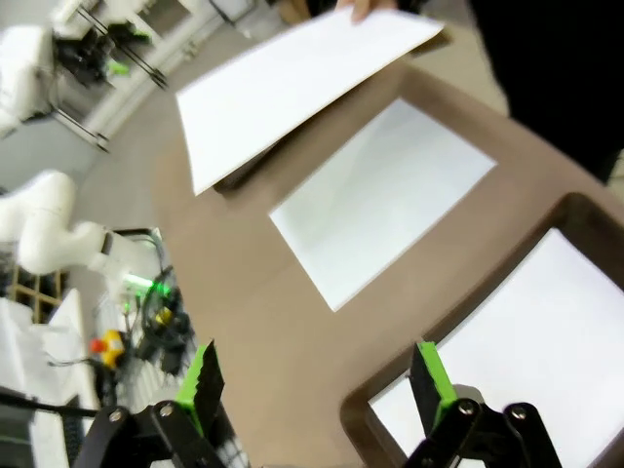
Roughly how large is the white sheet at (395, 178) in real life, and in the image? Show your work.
Actual size: about 29.4 cm
Opposite edges: (302, 264), (448, 130)
Size in the image = sqrt((448 - 302)^2 + (264 - 130)^2) = 198 px
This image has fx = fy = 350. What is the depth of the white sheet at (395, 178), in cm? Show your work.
Distance = focal length * actual size / size in the image = 350 * 29.4 / 198 = 52.0 cm
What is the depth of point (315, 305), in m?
0.475
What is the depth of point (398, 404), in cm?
36.3
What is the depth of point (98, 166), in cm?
377.5
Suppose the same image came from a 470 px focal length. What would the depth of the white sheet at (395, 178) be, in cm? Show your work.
Distance = focal length * actual size / size in the image = 470 * 29.4 / 198 = 69.8 cm
